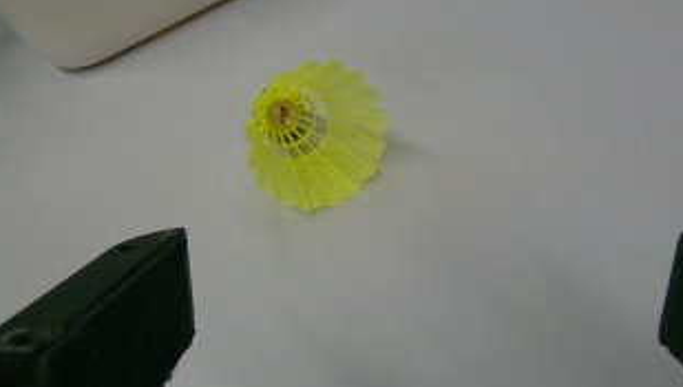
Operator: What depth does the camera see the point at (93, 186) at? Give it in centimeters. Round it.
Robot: Close to 27 centimeters.
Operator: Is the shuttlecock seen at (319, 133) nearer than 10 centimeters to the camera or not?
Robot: no
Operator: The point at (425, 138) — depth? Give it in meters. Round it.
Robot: Approximately 0.24 meters.
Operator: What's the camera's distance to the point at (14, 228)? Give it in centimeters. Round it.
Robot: The point at (14, 228) sits about 26 centimeters away.
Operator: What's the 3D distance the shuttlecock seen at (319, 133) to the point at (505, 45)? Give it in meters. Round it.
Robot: Approximately 0.13 meters.
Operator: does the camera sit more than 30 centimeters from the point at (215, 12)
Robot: yes
